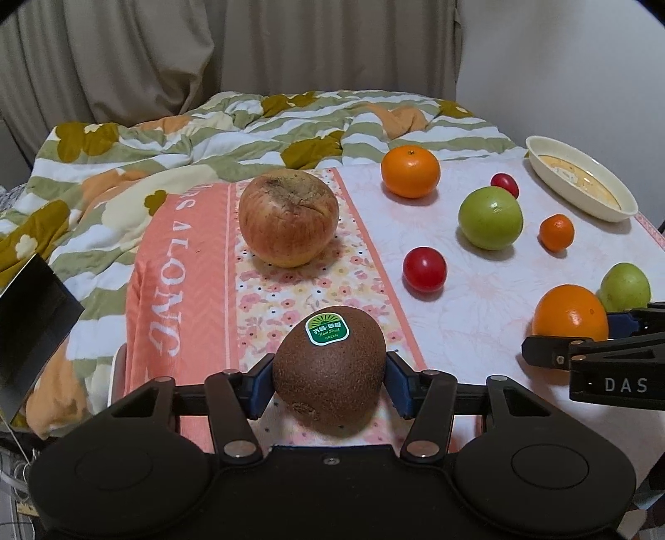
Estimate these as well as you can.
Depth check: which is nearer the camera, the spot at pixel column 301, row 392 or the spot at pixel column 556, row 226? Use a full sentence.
Measured from the camera, the closer of the spot at pixel column 301, row 392 and the spot at pixel column 556, row 226 is the spot at pixel column 301, row 392.

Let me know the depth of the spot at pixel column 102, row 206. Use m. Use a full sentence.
In camera coordinates, the spot at pixel column 102, row 206 has a depth of 0.548 m.

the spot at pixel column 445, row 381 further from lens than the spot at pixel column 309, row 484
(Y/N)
Y

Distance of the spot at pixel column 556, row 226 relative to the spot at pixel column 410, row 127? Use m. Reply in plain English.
Straight-line distance, the spot at pixel column 410, row 127 to the spot at pixel column 556, row 226: 0.760 m.

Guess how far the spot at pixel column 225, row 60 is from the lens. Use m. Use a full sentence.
The spot at pixel column 225, row 60 appears at a camera distance of 0.967 m.

